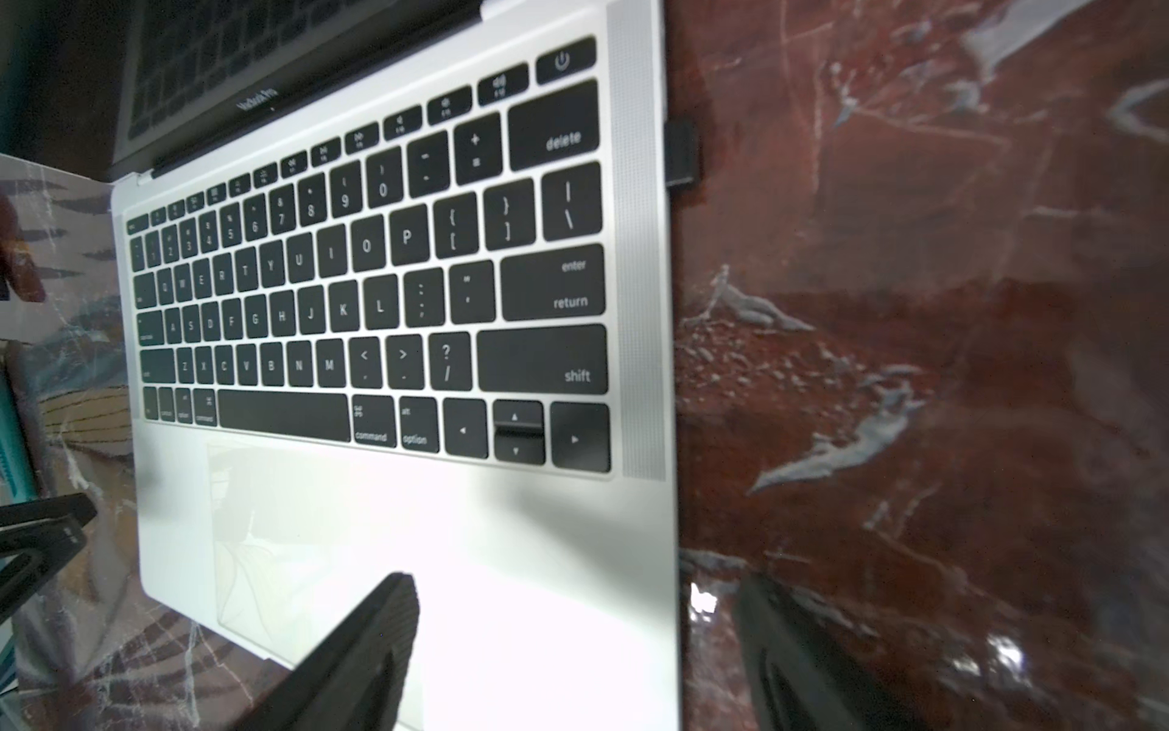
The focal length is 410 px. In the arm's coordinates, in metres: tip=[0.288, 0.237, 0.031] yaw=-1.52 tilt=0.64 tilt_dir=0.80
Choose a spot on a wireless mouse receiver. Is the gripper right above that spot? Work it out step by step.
Wireless mouse receiver: at (681, 155)
Spot straight below the gripper: (598, 569)
Error right in the image ≈ 0.021 m
Error up in the image ≈ 0.094 m
Image right, in the arm's axes = (cos(yaw), sin(yaw)) = (cos(-1.52), sin(-1.52)) = (0.051, -0.999)
Image up, in the arm's axes = (-sin(yaw), cos(yaw)) = (0.999, 0.051)
Move = error right · image right + error up · image up = 0.021 · (0.051, -0.999) + 0.094 · (0.999, 0.051) = (0.095, -0.016) m
Goal = tip + move = (0.288, 0.237) + (0.095, -0.016) = (0.383, 0.221) m
Length of the move = √(0.095² + (-0.016)²) = 0.096 m
Lined up (within 0.02 m)? 0.096 ≥ 0.02, so no
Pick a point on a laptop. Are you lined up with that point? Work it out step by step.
Laptop: at (537, 525)
Spot straight below the gripper: (598, 569)
Error right in the image ≈ -0.018 m
Error up in the image ≈ 0.007 m
Image right, in the arm's axes = (cos(yaw), sin(yaw)) = (cos(-1.52), sin(-1.52)) = (0.051, -0.999)
Image up, in the arm's axes = (-sin(yaw), cos(yaw)) = (0.999, 0.051)
Move = error right · image right + error up · image up = -0.018 · (0.051, -0.999) + 0.007 · (0.999, 0.051) = (0.006, 0.018) m
Goal = tip + move = (0.288, 0.237) + (0.006, 0.018) = (0.294, 0.255) m
Length of the move = √(0.006² + 0.018²) = 0.019 m
Lined up (within 0.02 m)? 0.019 < 0.02, so yes
